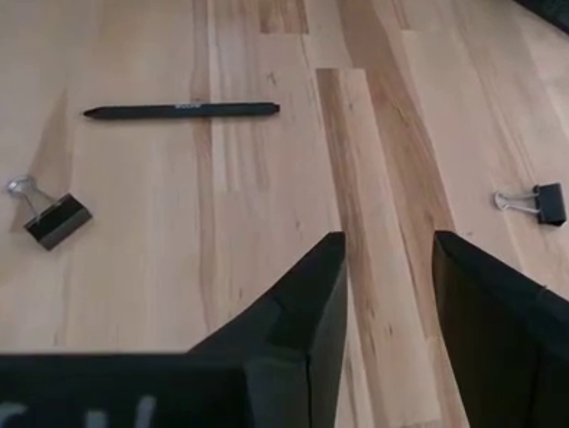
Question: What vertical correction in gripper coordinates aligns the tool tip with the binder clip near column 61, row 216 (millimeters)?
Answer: 74 millimeters down

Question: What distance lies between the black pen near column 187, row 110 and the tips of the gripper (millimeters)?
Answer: 282 millimeters

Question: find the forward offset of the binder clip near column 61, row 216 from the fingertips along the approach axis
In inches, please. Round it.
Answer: 6 inches

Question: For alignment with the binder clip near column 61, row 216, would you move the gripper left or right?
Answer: Left

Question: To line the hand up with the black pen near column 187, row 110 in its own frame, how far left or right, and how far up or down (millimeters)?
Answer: 133 millimeters left, then 27 millimeters down

